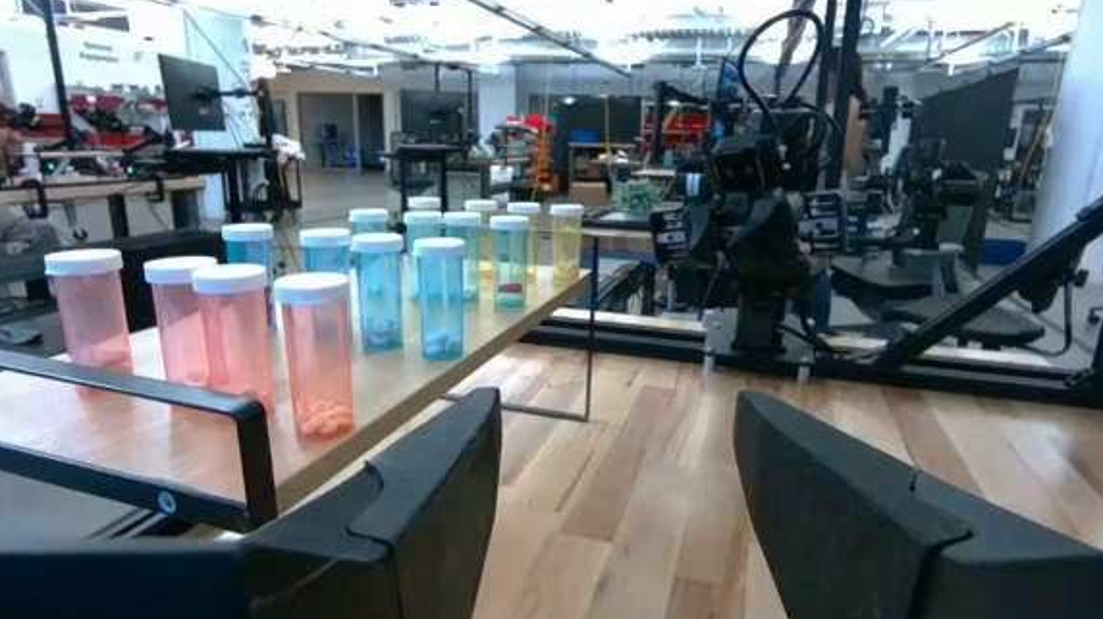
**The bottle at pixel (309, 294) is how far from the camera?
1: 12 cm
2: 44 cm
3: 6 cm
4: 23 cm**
4

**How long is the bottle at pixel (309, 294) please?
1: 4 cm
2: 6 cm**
2

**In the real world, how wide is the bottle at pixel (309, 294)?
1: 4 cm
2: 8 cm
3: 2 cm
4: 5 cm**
3

